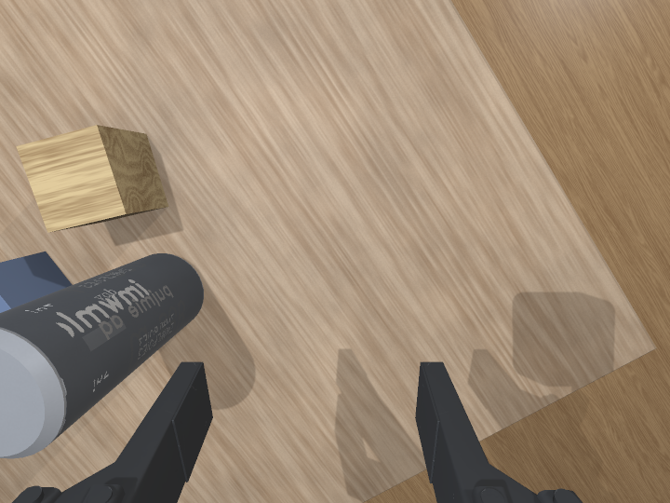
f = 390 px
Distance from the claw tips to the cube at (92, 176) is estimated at one hundred sixty-eight millimetres.
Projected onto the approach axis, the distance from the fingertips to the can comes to twenty-four millimetres.
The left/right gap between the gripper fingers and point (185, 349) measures one hundred one millimetres left.
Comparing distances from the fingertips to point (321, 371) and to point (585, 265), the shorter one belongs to point (321, 371).
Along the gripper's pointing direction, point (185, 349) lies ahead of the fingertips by one hundred twenty-four millimetres.
